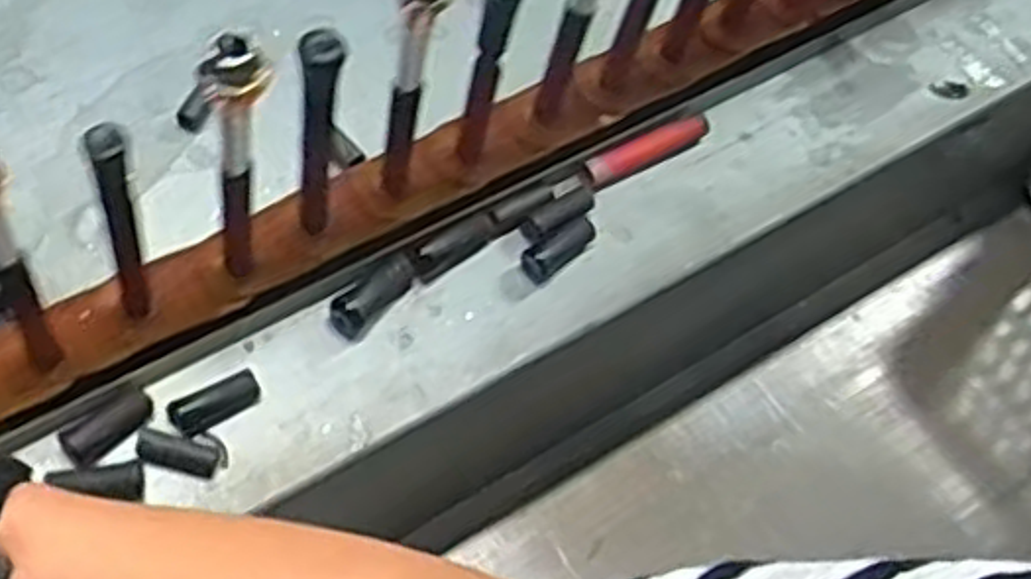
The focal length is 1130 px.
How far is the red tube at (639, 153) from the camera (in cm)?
70.0
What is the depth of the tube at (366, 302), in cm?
62.9
